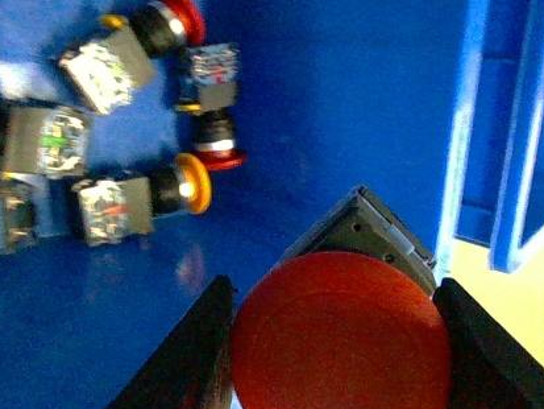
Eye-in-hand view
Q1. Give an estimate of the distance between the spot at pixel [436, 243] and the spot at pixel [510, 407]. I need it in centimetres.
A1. 20.2 centimetres

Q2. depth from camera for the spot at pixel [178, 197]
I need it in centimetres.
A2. 31.3 centimetres

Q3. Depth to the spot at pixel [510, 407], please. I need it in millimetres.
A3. 68 millimetres

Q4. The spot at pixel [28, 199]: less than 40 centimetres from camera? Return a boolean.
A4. True

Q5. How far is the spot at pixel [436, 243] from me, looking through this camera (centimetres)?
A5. 26.3 centimetres

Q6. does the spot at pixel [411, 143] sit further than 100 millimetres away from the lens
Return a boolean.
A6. True

